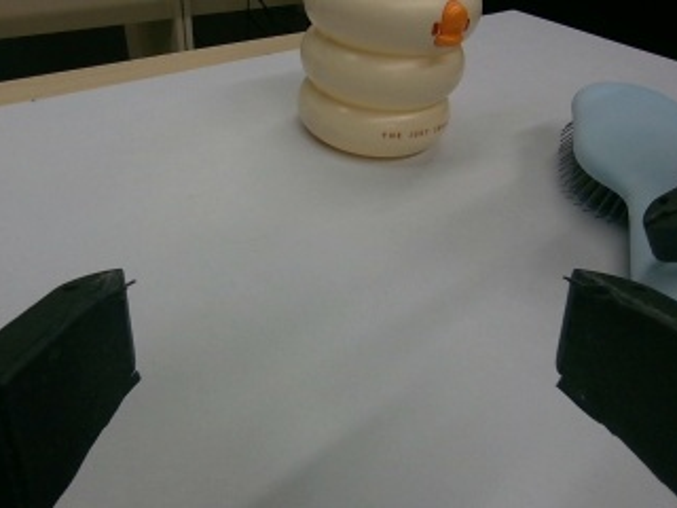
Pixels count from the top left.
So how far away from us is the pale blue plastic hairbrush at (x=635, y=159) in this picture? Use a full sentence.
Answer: Relative to the camera, the pale blue plastic hairbrush at (x=635, y=159) sits at a depth of 266 millimeters.
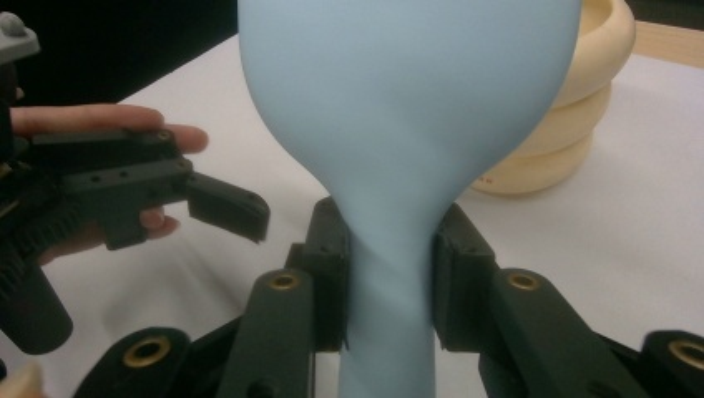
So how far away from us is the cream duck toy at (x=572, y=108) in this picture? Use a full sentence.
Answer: Relative to the camera, the cream duck toy at (x=572, y=108) sits at a depth of 186 millimeters.
